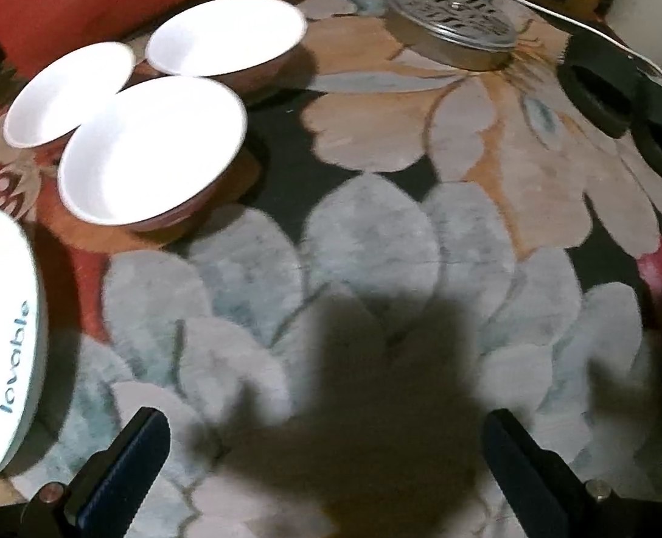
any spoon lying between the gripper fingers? No, no spoon there.
How far away from the viewer does the flowered rug at [367, 277] sit? The depth is 21.2 centimeters.
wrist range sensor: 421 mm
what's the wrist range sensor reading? The wrist range sensor reads 421 mm.
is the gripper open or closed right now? It's open, with the two fingers wide apart.
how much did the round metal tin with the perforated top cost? Can't tell its price from a photo.
